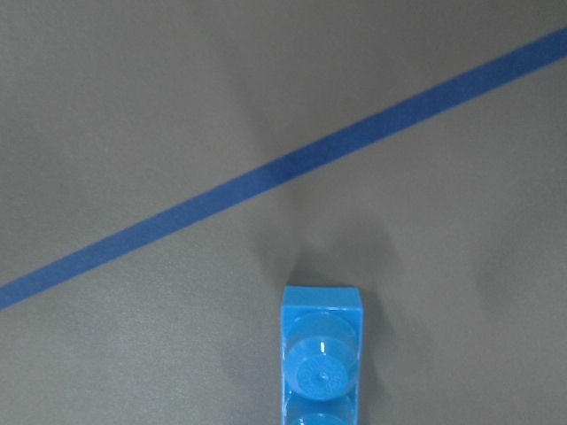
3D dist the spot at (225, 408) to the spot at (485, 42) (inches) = 7.7
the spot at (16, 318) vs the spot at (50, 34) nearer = spot at (50, 34)
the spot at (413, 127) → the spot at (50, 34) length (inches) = 5.6
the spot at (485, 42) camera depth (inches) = 5.8
